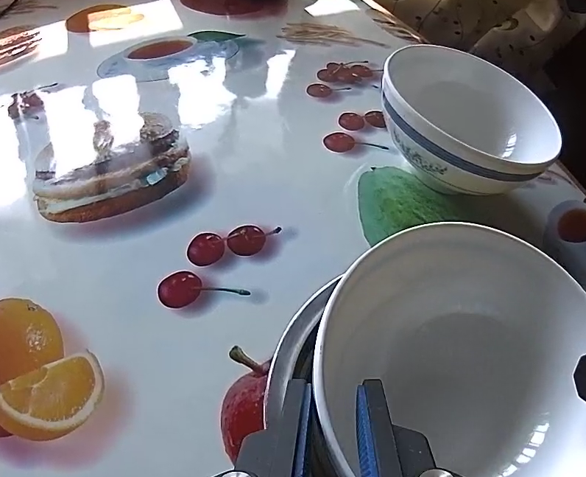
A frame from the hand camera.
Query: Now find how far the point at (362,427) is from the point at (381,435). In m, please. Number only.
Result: 0.008
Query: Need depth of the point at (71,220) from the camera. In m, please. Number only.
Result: 0.218
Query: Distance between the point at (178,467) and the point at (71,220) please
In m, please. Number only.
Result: 0.137
